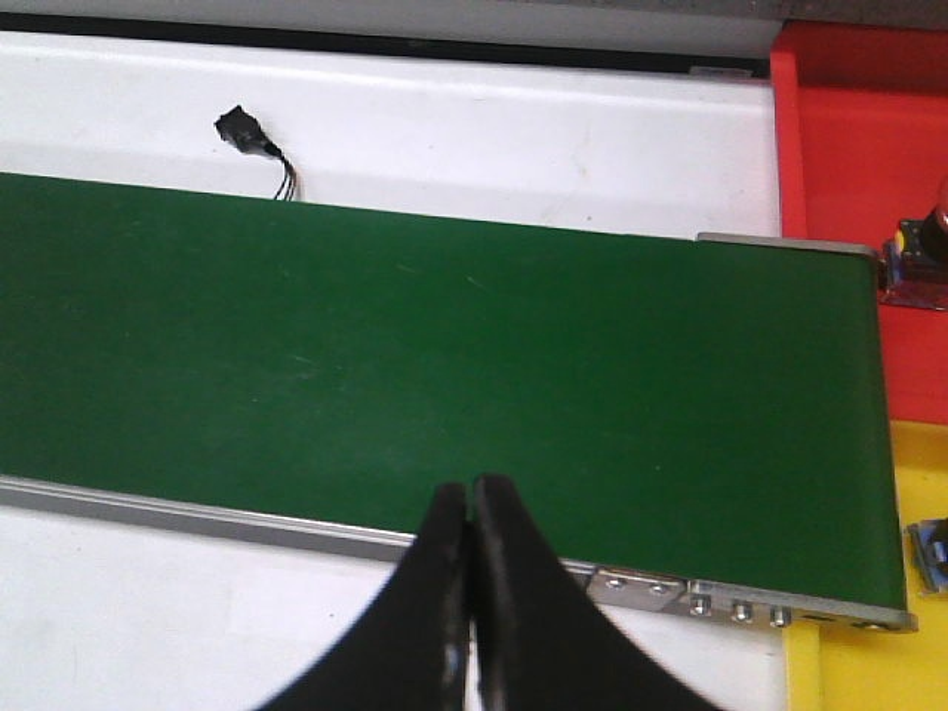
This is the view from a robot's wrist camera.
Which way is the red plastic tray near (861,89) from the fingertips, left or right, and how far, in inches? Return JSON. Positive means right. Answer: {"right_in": 9.2}
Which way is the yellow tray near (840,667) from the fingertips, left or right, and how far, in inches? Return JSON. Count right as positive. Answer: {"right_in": 6.1}
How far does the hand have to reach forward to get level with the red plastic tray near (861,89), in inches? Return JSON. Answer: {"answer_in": 14.9}
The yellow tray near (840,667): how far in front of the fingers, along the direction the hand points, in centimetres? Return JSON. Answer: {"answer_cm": 14.8}
